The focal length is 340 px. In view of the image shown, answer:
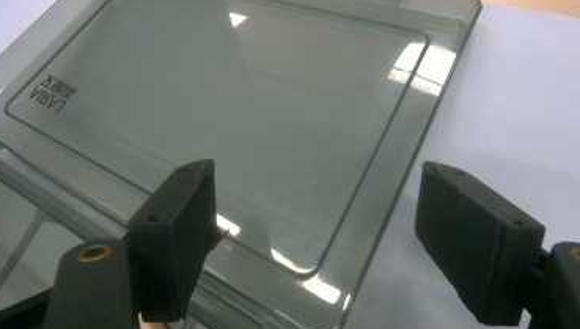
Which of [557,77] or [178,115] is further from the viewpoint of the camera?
[178,115]

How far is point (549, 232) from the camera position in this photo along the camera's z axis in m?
0.112

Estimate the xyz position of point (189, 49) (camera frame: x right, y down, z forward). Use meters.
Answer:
(-0.052, -0.060, 0.175)

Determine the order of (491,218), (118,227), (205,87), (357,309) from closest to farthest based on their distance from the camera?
(491,218) → (357,309) → (118,227) → (205,87)

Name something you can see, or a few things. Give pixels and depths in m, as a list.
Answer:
- opened lid (220, 104): 0.159 m

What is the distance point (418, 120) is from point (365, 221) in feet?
0.147

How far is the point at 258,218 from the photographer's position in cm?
13.6

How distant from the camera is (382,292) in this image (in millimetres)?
119

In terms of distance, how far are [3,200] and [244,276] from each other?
0.459 feet

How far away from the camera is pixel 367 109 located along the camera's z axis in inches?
5.54

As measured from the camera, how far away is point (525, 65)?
130 mm

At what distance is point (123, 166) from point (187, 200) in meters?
0.102

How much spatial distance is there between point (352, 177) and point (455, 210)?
0.179 ft

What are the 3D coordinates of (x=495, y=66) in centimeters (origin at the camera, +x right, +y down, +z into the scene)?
(8.0, -3.8, 13.3)

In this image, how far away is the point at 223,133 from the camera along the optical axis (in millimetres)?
153

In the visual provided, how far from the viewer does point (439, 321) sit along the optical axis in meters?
0.112

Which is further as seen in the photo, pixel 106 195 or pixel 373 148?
pixel 106 195

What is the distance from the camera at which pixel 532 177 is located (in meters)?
0.118
